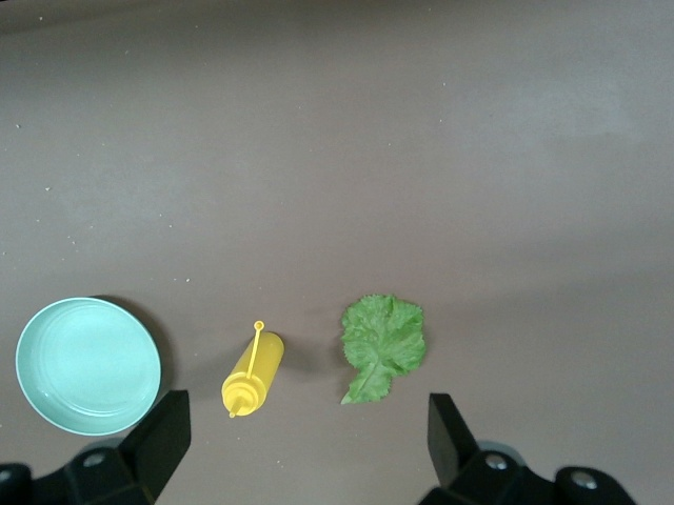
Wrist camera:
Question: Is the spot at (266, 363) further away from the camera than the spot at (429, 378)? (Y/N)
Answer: N

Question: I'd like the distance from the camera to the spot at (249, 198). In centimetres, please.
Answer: 54.4 cm

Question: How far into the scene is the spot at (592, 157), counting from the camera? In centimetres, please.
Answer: 53.1 cm

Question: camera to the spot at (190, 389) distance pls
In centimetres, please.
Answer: 58.1 cm

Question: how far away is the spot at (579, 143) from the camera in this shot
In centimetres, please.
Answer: 52.9 cm

